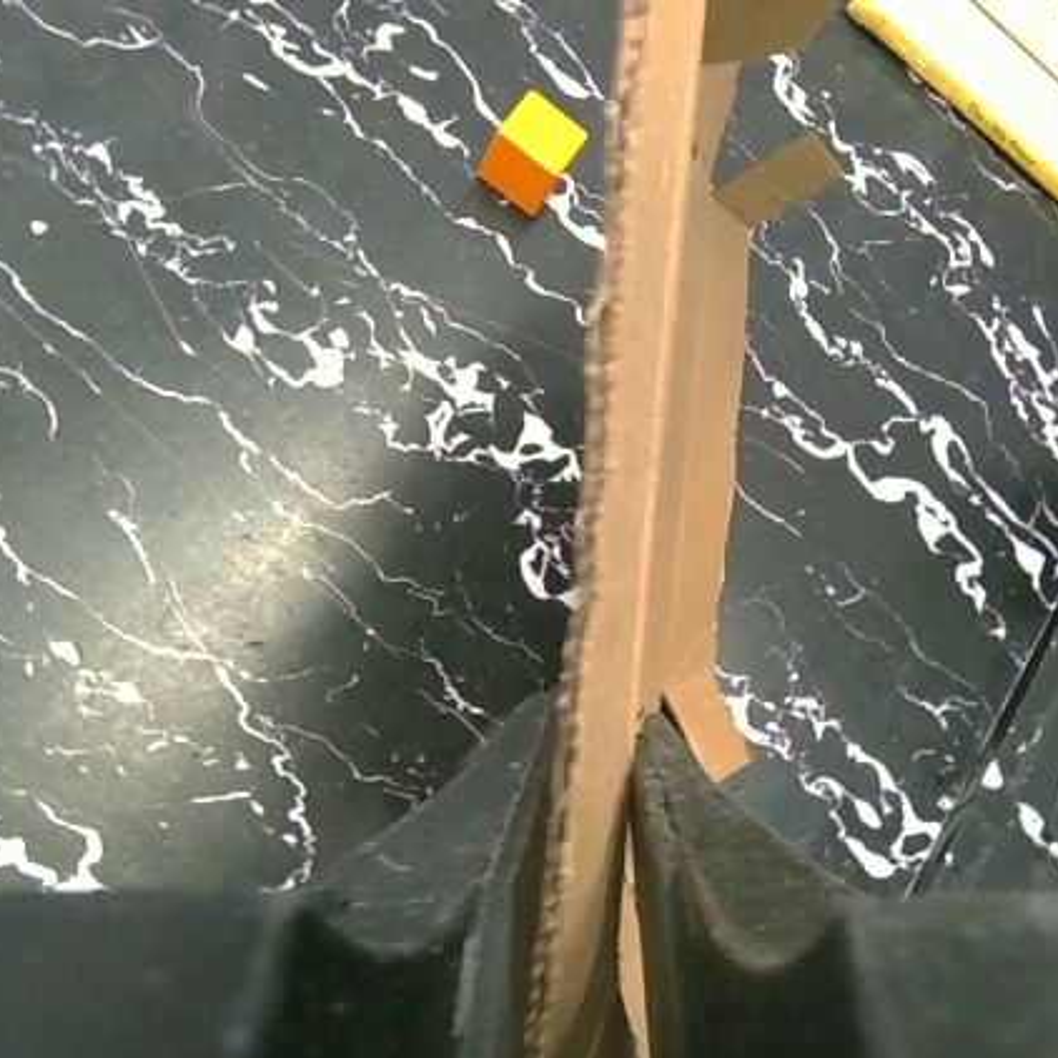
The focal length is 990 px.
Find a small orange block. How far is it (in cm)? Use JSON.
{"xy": [537, 139], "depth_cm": 38.5}
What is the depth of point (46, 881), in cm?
29.1
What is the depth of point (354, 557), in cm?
35.0
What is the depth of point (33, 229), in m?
0.330
